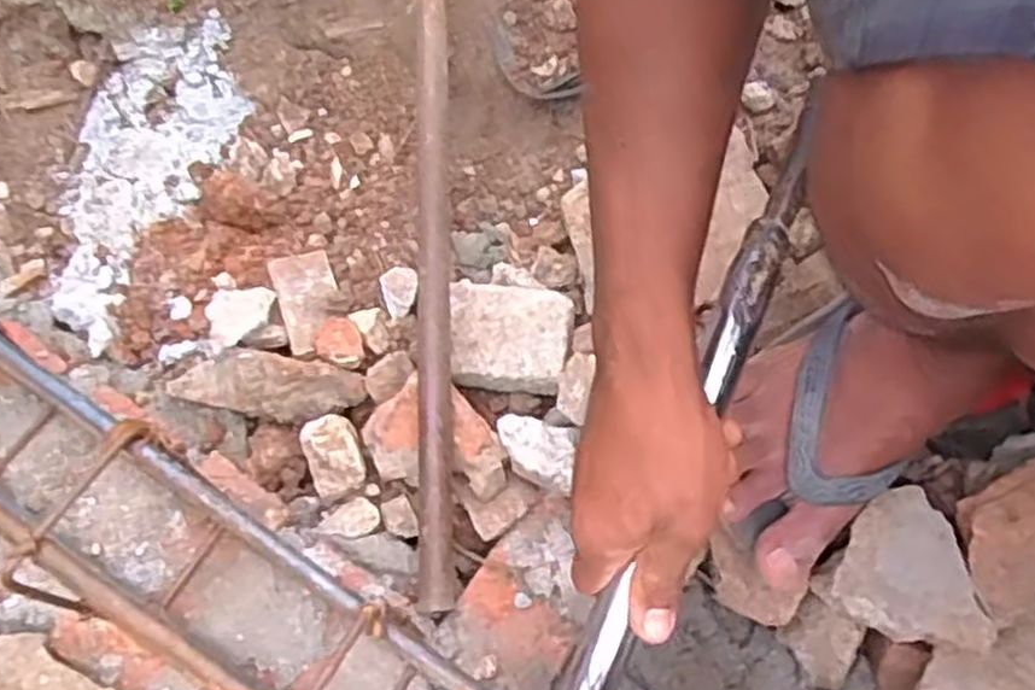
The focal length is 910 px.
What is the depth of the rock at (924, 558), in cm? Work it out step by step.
Endpoints: (830, 592), (977, 593)
Real size: about 8.5 cm
Apparent size = sqrt((977 - 830)^2 + (593 - 592)^2) = 147 px
Distance = focal length * real size / apparent size = 910 * 8.5 / 147 = 52.6 cm
